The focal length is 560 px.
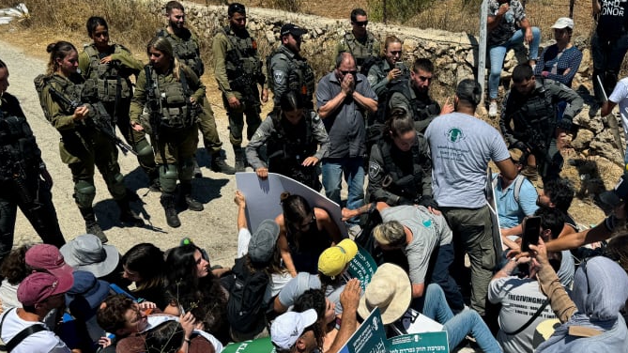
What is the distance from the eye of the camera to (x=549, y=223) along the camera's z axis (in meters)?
4.01

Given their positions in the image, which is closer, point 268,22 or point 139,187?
point 139,187

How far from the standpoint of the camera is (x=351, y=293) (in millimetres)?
3178

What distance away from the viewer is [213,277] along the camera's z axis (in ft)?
13.8

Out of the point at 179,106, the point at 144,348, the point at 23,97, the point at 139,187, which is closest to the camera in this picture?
the point at 144,348

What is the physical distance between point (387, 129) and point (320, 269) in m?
1.44

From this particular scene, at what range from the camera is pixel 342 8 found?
42.4 feet

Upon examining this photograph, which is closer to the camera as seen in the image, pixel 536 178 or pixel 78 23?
pixel 536 178

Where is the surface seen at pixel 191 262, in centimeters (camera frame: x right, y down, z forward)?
(-85, 60, 398)

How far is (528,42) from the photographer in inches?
311

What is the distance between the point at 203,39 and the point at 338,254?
8758mm

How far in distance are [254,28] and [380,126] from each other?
665 centimetres

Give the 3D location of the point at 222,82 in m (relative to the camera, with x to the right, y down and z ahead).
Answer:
(-1.09, -1.13, 6.73)

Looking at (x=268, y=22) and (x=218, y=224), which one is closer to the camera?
(x=218, y=224)

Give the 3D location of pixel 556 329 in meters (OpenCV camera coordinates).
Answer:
(1.26, 0.79, 2.83)

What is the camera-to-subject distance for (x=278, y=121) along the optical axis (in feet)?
16.5

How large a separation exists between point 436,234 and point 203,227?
3.08 meters

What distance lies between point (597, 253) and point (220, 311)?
2920mm

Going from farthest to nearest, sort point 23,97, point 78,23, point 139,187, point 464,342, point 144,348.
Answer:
point 78,23 > point 23,97 > point 139,187 > point 464,342 > point 144,348

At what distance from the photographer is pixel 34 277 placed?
327cm

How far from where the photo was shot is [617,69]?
727 centimetres

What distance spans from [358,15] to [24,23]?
30.4ft

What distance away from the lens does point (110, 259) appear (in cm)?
426
